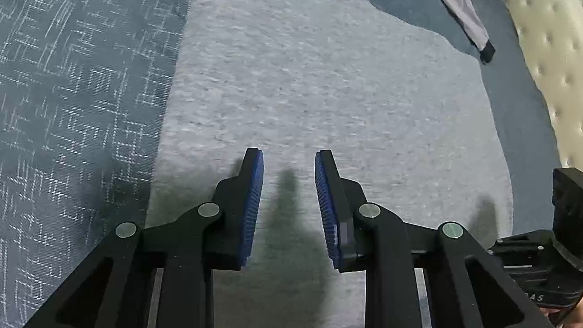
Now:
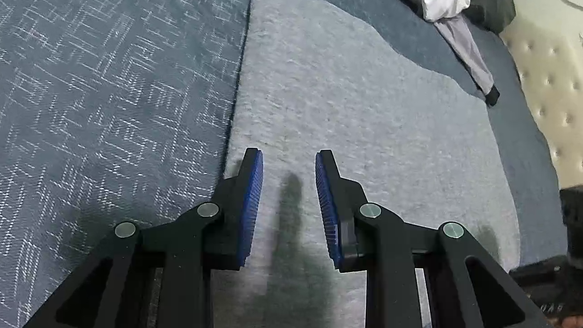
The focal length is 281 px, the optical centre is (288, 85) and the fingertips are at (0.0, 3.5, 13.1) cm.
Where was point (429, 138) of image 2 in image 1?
[411, 103]
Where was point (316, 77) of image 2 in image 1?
[267, 42]
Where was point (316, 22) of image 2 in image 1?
out of view
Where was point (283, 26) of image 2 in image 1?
out of view
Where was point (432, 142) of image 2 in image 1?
[415, 107]
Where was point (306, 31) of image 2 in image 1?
out of view
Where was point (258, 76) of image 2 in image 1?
[194, 49]
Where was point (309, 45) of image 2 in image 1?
[260, 7]
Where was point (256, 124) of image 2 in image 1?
[188, 103]
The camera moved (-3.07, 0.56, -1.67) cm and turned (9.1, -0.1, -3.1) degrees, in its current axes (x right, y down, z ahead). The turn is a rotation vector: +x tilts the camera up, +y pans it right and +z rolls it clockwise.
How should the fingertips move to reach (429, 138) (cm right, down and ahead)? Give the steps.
Match in image 1: (411, 103)
Lens distortion: too large to triangulate
Depth ~ 23.9 cm
Right of the camera ~ 13.3 cm
Down from the camera ~ 5.0 cm
Offset = (right, down, depth) - fingertips = (13.3, 5.0, 23.9) - (0.0, 3.5, 13.1) = (13.3, 1.5, 10.8) cm
Between the fingers? no
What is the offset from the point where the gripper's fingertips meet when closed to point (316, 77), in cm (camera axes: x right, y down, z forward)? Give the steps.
Match in image 1: (267, 42)
Lens distortion: small
Corrected for the turn = (267, 42) rotated by (-9.1, 0.1, 3.1) degrees = (269, 86)
Disparity in x = 269 - 316 = -47 px
Pixels from centre = 269 - 288 = -19 px
Depth = (focal length * move right - pixels from centre * move ahead) / disparity = (281 * (-3.07) - (-19) * (-1.67)) / (-47) = (-862.67 - 31.73) / (-47) = -894.4 / (-47) = 19.0 cm
Right of the camera = (x - centre x) * depth / focal length = (316 - 288) * 19.0 / 281 = 1.9 cm
Down from the camera = (y - centre y) * depth / focal length = (77 - 85) * 19.0 / 281 = -0.5 cm
Offset = (right, down, depth) - fingertips = (1.9, -0.5, 19.0) - (0.0, 3.5, 13.1) = (1.9, -4.0, 5.9) cm
Between the fingers? no
